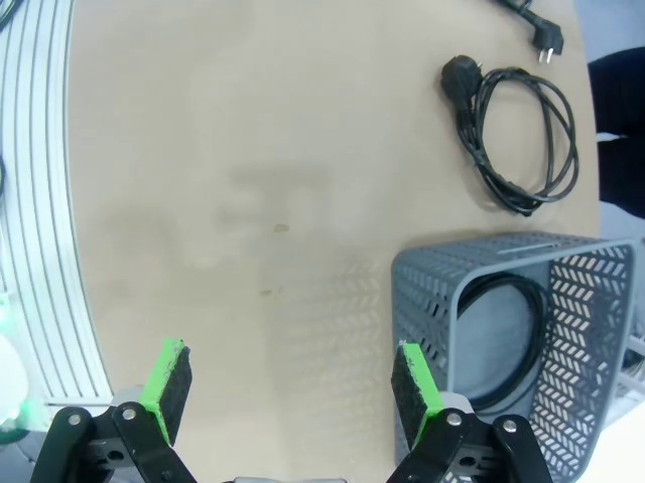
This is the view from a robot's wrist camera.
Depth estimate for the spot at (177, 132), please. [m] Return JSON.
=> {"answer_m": 0.281}
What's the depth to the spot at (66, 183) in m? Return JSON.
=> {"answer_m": 0.393}
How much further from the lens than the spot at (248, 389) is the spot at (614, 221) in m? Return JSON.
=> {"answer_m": 1.184}
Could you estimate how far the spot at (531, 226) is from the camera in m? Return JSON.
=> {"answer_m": 0.362}
